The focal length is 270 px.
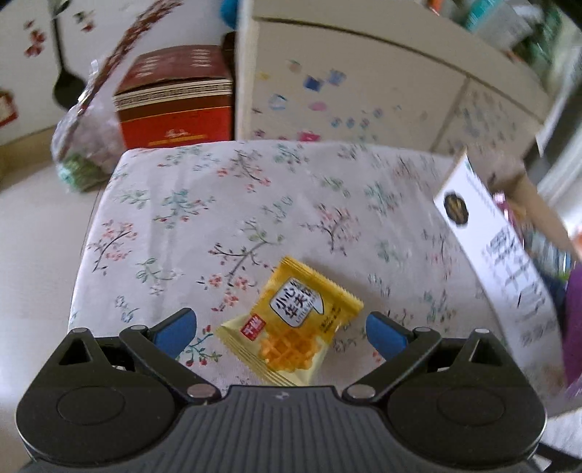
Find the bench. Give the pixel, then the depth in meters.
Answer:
[182, 204], 0.233 meters

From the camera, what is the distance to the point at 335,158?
291 mm

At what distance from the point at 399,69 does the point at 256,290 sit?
0.909 ft

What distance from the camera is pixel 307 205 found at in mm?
248

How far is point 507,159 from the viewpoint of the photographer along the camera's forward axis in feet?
0.820

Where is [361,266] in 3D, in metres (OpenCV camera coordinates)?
(0.065, 0.014, 0.217)

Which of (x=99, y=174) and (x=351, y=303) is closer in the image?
(x=351, y=303)

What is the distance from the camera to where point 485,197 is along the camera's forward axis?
0.666 feet

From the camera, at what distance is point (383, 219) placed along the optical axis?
25.1 cm

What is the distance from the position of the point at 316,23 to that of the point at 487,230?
0.844 feet

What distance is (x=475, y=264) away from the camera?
0.228m

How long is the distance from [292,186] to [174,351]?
0.640ft

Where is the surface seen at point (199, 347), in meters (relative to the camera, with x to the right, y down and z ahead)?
(-0.056, 0.065, 0.167)

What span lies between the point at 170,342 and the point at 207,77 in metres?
0.433

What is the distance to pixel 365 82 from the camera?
24.8cm

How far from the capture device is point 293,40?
0.664 feet

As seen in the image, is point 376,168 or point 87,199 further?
point 87,199

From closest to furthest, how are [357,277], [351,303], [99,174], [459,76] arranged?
[351,303], [357,277], [459,76], [99,174]

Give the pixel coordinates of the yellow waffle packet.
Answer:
[291,337]
